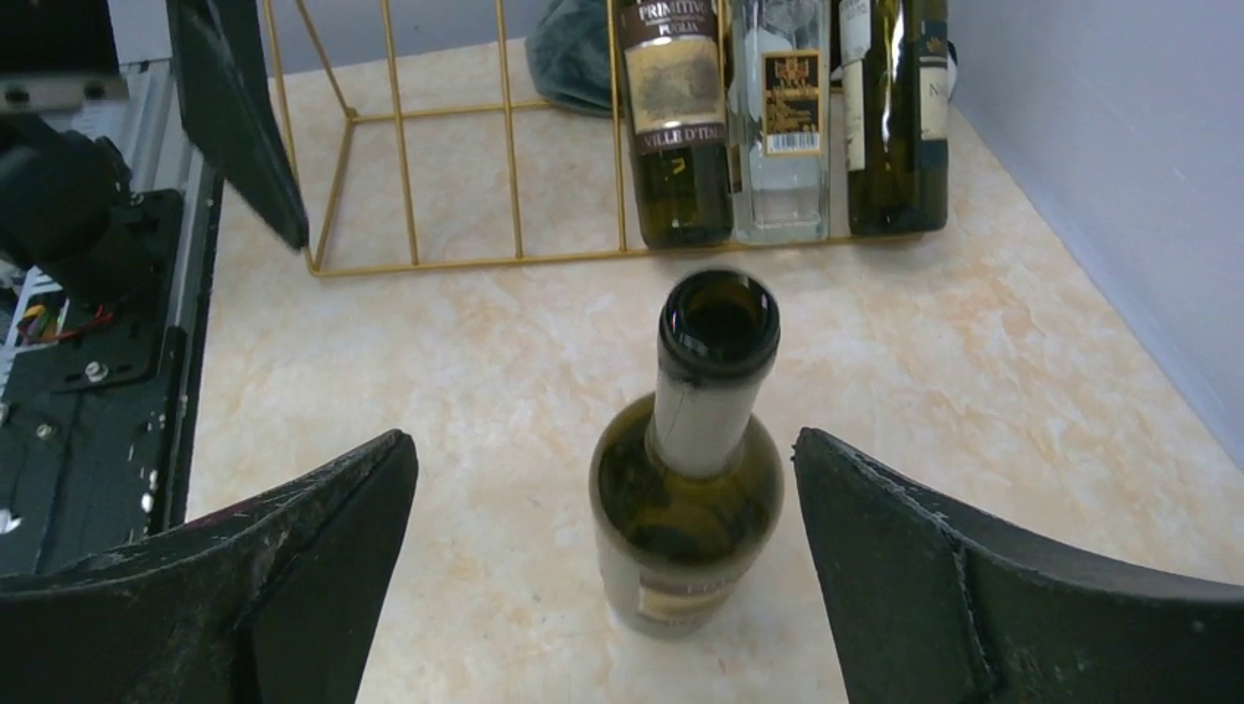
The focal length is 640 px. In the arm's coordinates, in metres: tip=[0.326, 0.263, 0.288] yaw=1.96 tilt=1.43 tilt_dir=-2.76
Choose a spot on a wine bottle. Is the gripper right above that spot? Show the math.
Wine bottle: pixel (684, 461)
Where the gripper would land: (602, 634)
Gap right in the picture: about 0.024 m
Gap up in the picture: about 0.014 m
Picture right, in the arm's axes = (cos(yaw), sin(yaw)) = (cos(1.96), sin(1.96)) = (-0.379, 0.925)
Picture up, in the arm's axes = (-sin(yaw), cos(yaw)) = (-0.925, -0.379)
Move = gap right * picture right + gap up * picture up = 0.024 * (-0.379, 0.925) + 0.014 * (-0.925, -0.379) = (-0.022, 0.017) m
New position = tip + move = (0.326, 0.263) + (-0.022, 0.017) = (0.304, 0.280) m
Distance to move = sqrt((-0.022)^2 + 0.017^2) = 0.028 m
Lined up (within 0.02 m)? 0.028 >= 0.02, so no
